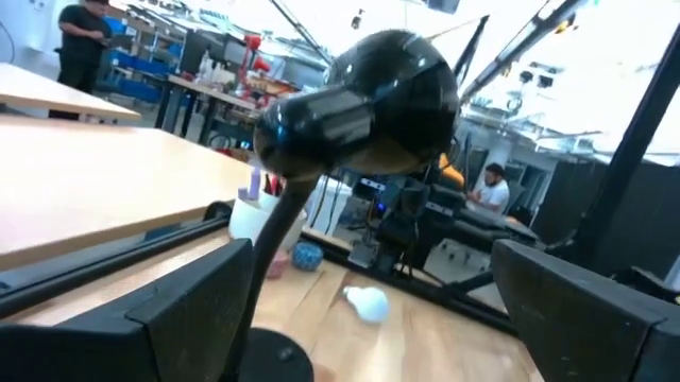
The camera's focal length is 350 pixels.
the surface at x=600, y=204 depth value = 68.5 cm
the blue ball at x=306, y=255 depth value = 72.1 cm
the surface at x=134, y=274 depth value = 50.8 cm
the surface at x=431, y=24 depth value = 383.0 cm
